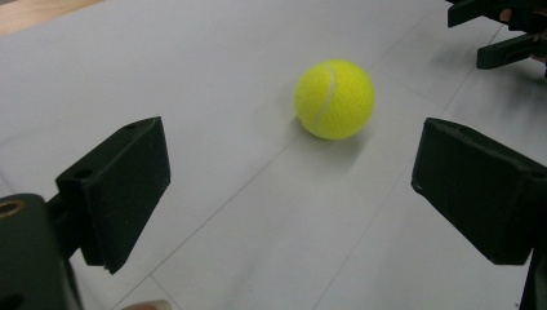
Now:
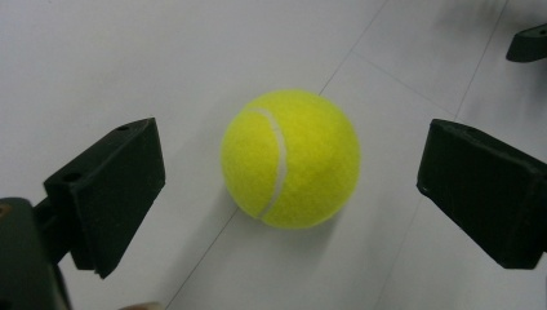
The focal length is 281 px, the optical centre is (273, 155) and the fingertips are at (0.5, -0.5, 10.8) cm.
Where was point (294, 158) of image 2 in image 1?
[340, 86]
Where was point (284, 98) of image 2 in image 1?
[335, 62]
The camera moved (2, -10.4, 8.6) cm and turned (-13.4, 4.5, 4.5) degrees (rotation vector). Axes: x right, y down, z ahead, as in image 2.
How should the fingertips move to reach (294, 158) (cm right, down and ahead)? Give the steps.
Match in image 1: (340, 86)
Lens distortion: small
With the camera's turn undone = (340, 86) rotated by (13.4, -4.5, -4.5) degrees = (313, 8)
Shift in y = 8 − 158 = -150 px
Pixels from centre = 8 − 155 = -147 px
Depth = (focal length × move down − pixels from centre × move ahead) ÷ shift = (281 × (-10.4) − (-147) × 8.6) ÷ (-150) = (-2922.4 − (-1264.2)) ÷ (-150) = -1658.2 ÷ (-150) = 11.1 cm
Right of the camera = (x − centre x) × depth ÷ focal length = (294 − 273) × 11.1 ÷ 281 = 0.8 cm
Down from the camera = (y − centre y) × depth ÷ focal length = (158 − 155) × 11.1 ÷ 281 = 0.1 cm
From the fingertips = (right, down, depth) − fingertips = (0.8, 0.1, 11.1) − (0.5, -0.5, 10.8) = (0.3, 0.6, 0.3) cm
Between the fingers? yes
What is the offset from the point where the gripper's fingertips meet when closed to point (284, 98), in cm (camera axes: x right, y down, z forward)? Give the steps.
Match in image 1: (335, 62)
Lens distortion: small
With the camera's turn undone = (335, 62) rotated by (13.4, -4.5, -4.5) degrees = (307, -21)
Shift in y = -21 − 98 = -119 px
Pixels from centre = -21 − 155 = -176 px
Depth = (focal length × move down − pixels from centre × move ahead) ÷ shift = (281 × (-10.4) − (-176) × 8.6) ÷ (-119) = (-2922.4 − (-1513.6)) ÷ (-119) = -1408.8 ÷ (-119) = 11.8 cm
Right of the camera = (x − centre x) × depth ÷ focal length = (284 − 273) × 11.8 ÷ 281 = 0.5 cm
Down from the camera = (y − centre y) × depth ÷ focal length = (98 − 155) × 11.8 ÷ 281 = -2.4 cm
From the fingertips = (right, down, depth) − fingertips = (0.5, -2.4, 11.8) − (0.5, -0.5, 10.8) = (0.0, -1.9, 1.0) cm
Between the fingers? no
